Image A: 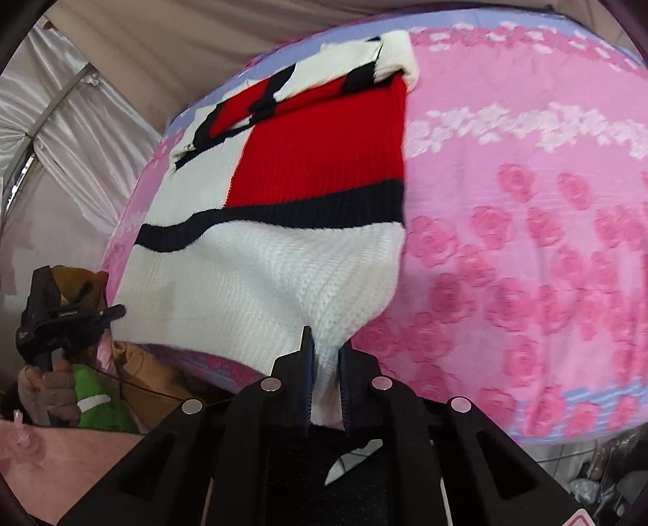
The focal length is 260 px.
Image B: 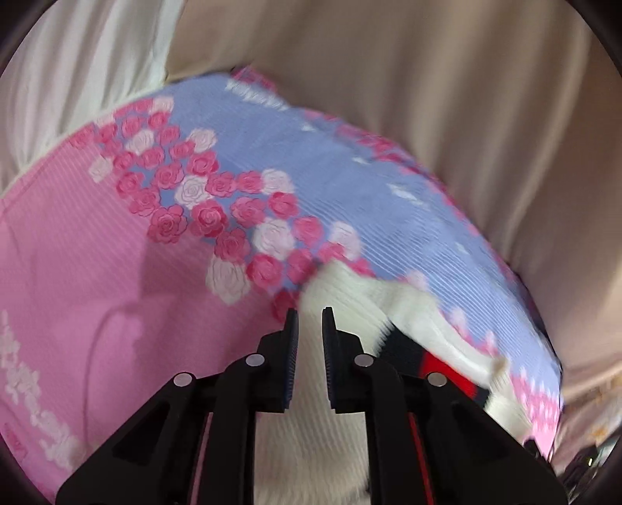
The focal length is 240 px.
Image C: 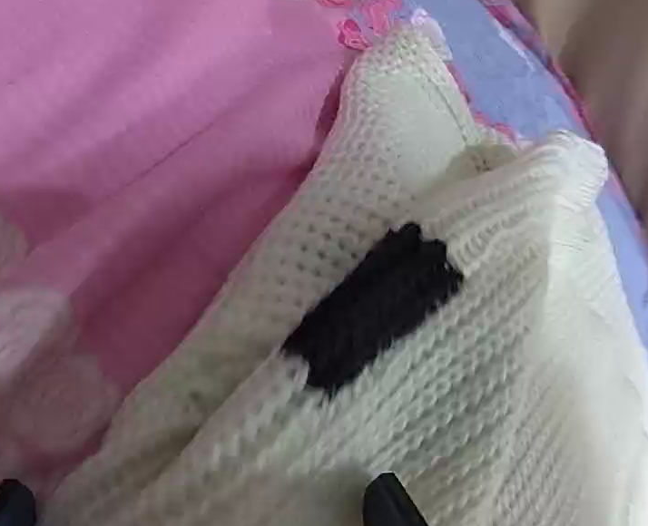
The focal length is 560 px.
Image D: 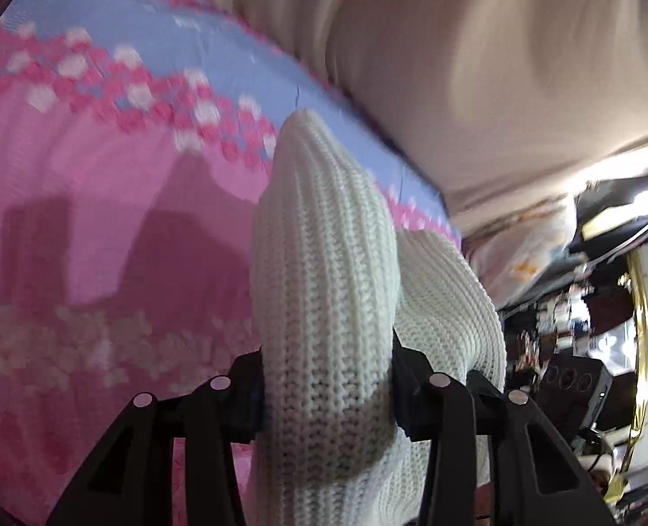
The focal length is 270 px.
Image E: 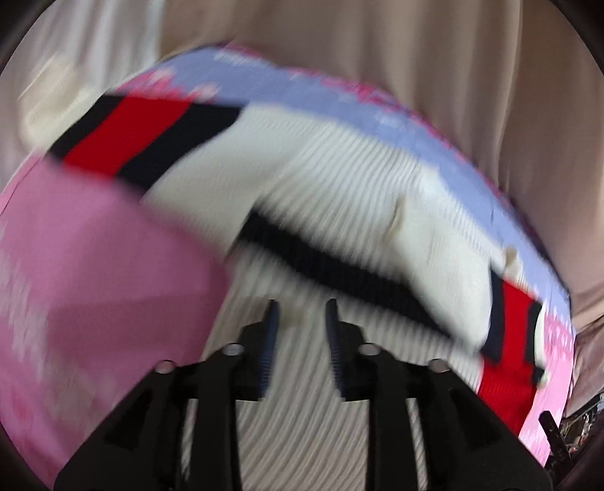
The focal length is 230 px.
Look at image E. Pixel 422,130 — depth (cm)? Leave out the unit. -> 42
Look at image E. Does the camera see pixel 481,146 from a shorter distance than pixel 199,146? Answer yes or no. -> no
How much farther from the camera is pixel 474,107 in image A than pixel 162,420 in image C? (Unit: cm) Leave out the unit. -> 8
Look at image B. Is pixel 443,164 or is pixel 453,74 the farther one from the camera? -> pixel 443,164
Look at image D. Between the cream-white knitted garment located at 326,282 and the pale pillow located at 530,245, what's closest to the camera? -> cream-white knitted garment
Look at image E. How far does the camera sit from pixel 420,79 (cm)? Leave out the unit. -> 35
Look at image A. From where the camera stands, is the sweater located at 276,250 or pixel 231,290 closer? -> sweater located at 276,250
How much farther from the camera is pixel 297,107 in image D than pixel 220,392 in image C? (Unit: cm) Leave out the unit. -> 29
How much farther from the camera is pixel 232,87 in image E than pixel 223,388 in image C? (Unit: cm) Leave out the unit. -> 15
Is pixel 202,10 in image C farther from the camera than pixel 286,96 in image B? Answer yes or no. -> no
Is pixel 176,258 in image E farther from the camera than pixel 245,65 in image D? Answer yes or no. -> no
